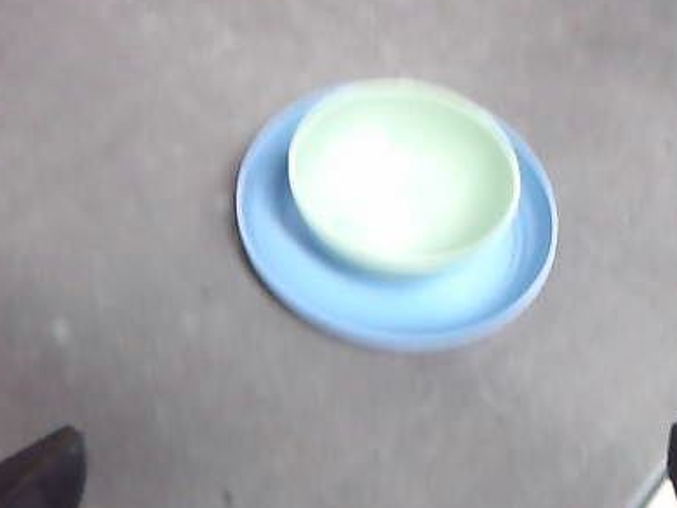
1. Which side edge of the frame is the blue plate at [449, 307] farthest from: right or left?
Left.
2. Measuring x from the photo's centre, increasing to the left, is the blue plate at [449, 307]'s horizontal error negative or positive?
Negative.
